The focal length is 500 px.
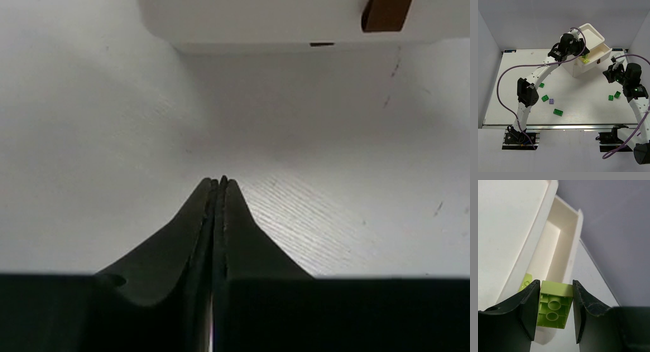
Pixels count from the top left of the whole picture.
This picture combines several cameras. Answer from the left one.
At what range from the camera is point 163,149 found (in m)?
0.429

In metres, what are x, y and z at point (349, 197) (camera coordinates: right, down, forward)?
(0.097, 0.018, 0.421)

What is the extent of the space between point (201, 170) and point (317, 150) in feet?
0.336

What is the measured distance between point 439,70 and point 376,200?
0.143 meters

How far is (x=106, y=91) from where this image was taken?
44.3cm

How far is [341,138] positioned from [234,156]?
96 millimetres

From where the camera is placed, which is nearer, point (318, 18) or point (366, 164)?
point (318, 18)

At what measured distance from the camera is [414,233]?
413 millimetres

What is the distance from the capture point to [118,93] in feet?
1.454

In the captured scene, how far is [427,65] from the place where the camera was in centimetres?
45.6

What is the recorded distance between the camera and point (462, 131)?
0.438 metres

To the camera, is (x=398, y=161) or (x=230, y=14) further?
(x=398, y=161)

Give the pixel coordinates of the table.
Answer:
(442, 206)

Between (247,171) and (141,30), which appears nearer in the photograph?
(247,171)

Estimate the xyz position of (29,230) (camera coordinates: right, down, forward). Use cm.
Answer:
(-16.8, 4.4, 41.0)

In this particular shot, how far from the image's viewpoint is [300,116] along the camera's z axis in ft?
1.443

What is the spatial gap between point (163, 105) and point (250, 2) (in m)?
0.205

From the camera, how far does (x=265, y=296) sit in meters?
0.034
